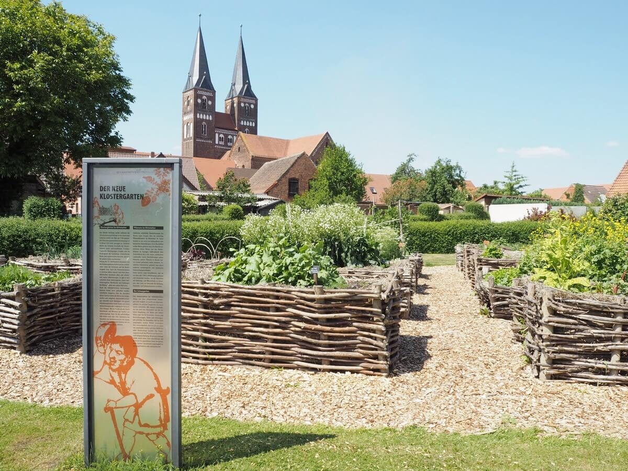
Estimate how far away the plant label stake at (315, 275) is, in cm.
594.5
